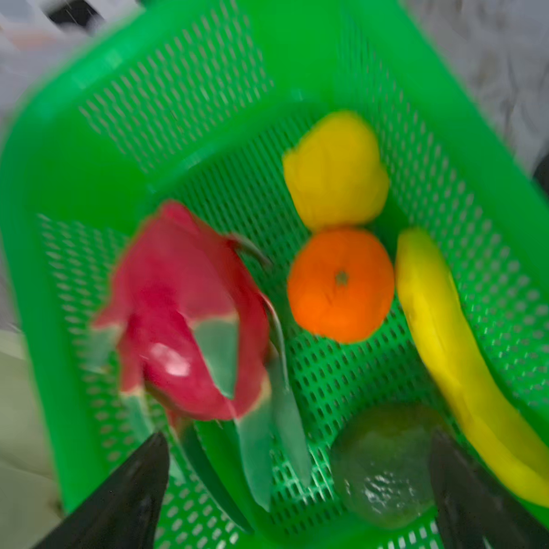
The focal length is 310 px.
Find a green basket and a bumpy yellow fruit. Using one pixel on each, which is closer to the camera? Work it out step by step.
Green basket: pixel (175, 113), depth ≈ 24.4 cm
Bumpy yellow fruit: pixel (334, 170), depth ≈ 19.5 cm
Depths: 19.5 < 24.4
Closer: bumpy yellow fruit
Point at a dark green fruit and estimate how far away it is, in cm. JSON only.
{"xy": [380, 450], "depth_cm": 16.6}
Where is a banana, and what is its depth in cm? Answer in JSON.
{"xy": [517, 456], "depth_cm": 15.8}
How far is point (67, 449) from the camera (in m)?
0.158
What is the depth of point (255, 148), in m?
0.271
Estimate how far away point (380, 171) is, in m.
0.203
